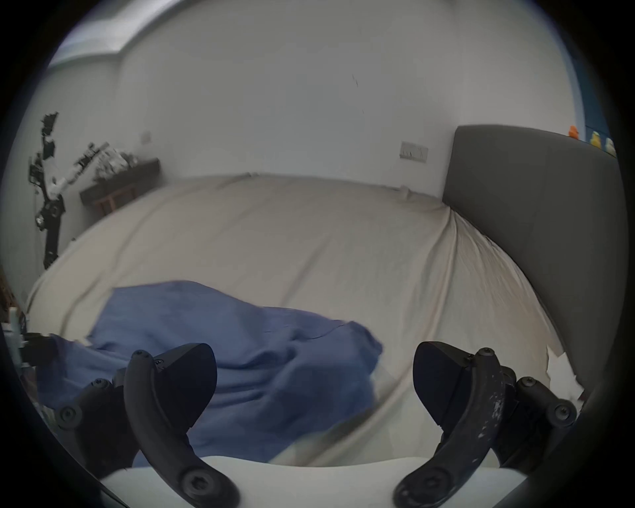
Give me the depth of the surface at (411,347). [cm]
It's roughly 23.5 centimetres from the lens.
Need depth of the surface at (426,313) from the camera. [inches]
Somewhere near 11.4 inches.
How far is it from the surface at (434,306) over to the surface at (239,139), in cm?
About 132.8 centimetres.
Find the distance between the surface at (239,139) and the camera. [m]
Close to 1.014 metres.
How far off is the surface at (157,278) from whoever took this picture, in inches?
Close to 12.4 inches.
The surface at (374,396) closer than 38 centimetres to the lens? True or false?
true
